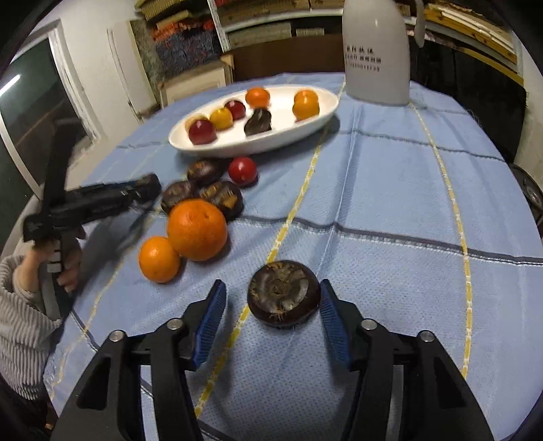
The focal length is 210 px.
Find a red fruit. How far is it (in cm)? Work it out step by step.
Position in the image: (242, 170)
Opposite edges: (228, 173), (256, 169)
Apparent span = √((256 - 228)² + (173 - 169)²) = 28 px
Actual span ≈ 2.7 cm
Depth = focal length × actual span / apparent span = 210 × 2.7 / 28 = 20.2 cm
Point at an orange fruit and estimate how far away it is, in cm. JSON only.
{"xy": [197, 225], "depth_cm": 13.4}
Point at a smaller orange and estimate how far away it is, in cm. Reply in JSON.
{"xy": [257, 97], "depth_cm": 30.7}
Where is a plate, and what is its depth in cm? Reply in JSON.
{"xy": [234, 147], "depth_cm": 19.7}
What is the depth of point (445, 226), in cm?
13.2
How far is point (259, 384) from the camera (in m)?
0.10
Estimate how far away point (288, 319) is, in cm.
10.4
